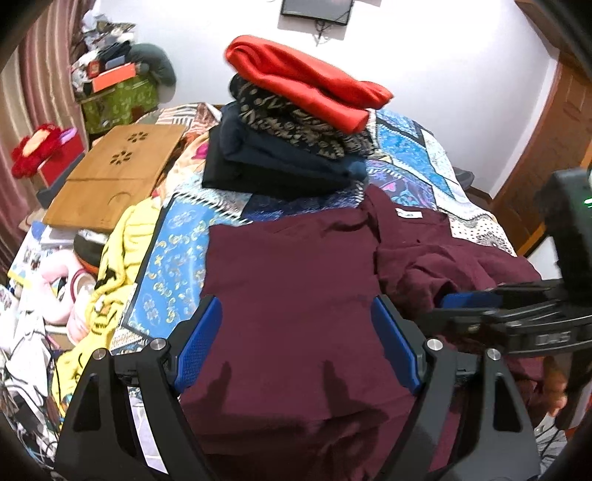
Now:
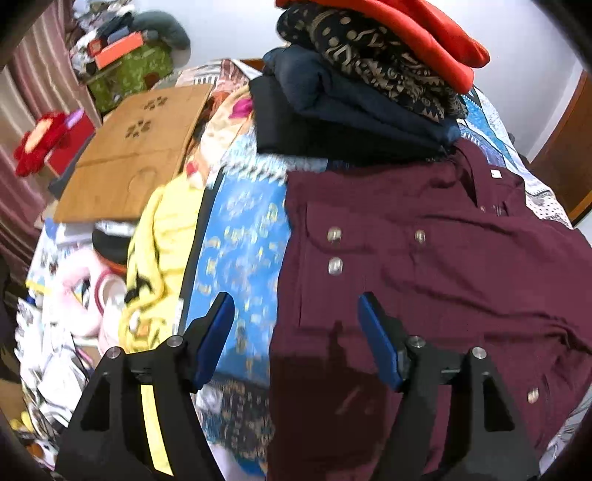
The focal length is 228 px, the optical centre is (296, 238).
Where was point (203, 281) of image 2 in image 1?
[152, 270]
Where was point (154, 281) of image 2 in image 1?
[118, 272]
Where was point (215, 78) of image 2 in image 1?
[191, 119]
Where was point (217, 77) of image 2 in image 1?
[192, 119]
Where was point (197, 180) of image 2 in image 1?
[157, 201]
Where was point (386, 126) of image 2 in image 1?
[291, 166]
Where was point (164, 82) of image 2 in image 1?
[147, 116]
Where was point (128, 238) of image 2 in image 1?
[103, 244]
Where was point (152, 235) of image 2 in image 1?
[122, 238]
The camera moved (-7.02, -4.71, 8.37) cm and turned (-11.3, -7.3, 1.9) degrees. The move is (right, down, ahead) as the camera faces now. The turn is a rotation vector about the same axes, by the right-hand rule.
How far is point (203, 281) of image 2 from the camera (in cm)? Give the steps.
In image 1: (152, 270)
Lens distortion: too large to triangulate
Estimated depth ≈ 20.1 cm
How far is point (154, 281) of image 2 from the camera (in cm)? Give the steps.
In image 1: (118, 272)
Lens distortion: too large to triangulate
Estimated depth ≈ 22.0 cm
